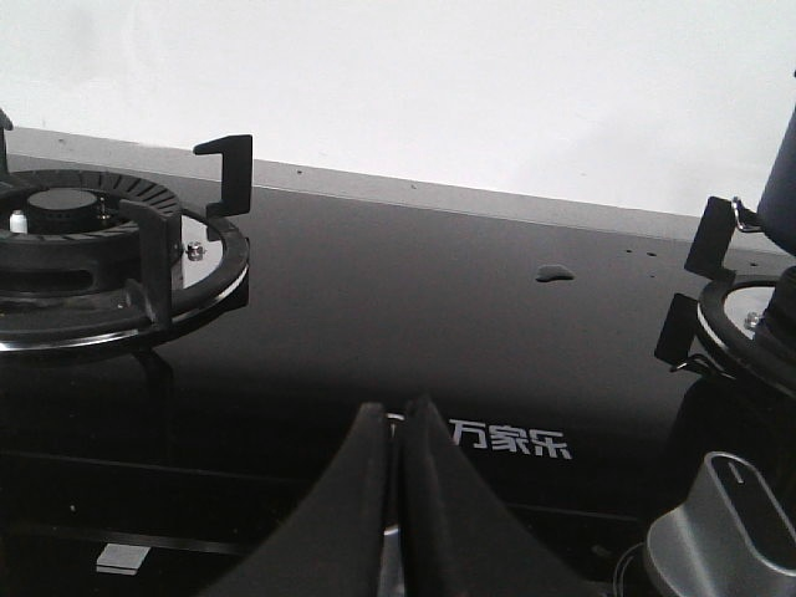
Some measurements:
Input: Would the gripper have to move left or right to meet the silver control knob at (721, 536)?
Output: Right.
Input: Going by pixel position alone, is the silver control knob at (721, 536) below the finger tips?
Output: Yes.
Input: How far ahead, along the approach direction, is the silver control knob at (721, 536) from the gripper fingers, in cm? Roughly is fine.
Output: 3cm.
